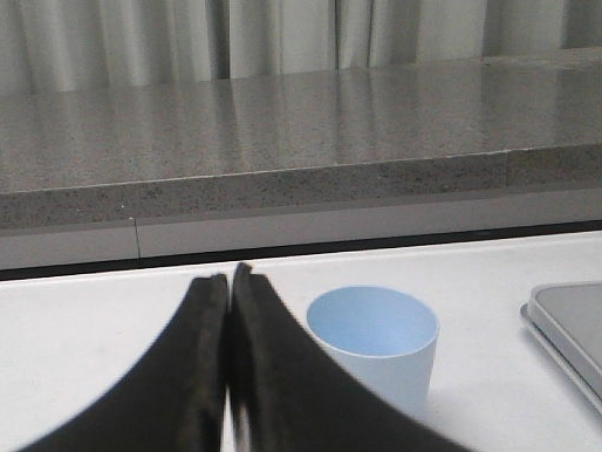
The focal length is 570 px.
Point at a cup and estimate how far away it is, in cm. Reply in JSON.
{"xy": [377, 337], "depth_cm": 37.2}
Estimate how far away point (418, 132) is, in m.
0.655
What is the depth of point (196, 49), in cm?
114.6
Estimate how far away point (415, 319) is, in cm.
35.0
